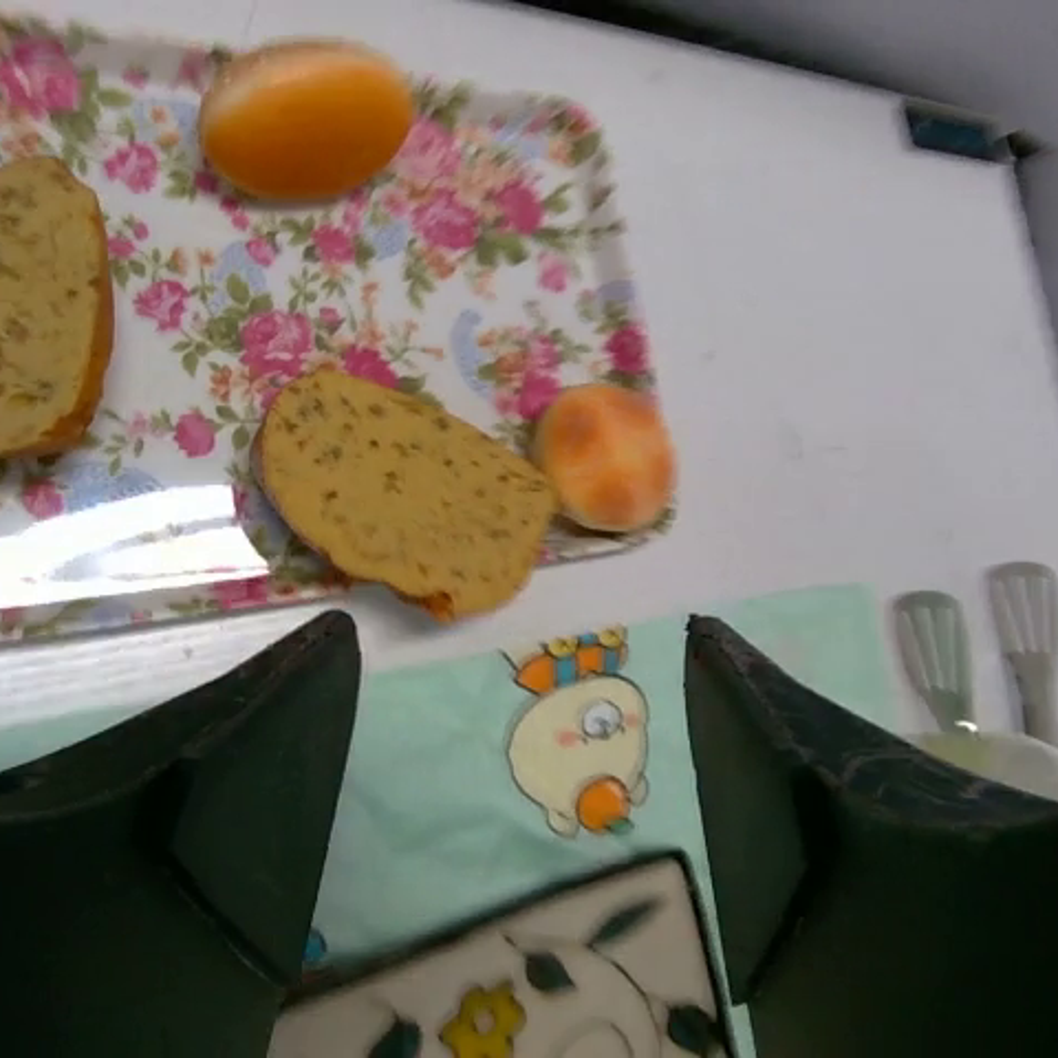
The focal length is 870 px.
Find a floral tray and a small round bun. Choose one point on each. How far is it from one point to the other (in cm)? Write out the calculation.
Floral tray: at (466, 285), depth ≈ 37.7 cm
Small round bun: at (602, 450), depth ≈ 35.5 cm
Offset across the image ≈ 9.4 cm
Depth offset = 37.7 - 35.5 = 2.2 cm
Total distance = √(offset across the image² + depth offset²) = √(9.4² + 2.2²) = 9.7 cm
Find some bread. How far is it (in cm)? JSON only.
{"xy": [5, 362], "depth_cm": 25.5}
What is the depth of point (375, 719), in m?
0.329
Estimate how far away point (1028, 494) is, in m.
0.570
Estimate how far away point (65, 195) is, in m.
0.274
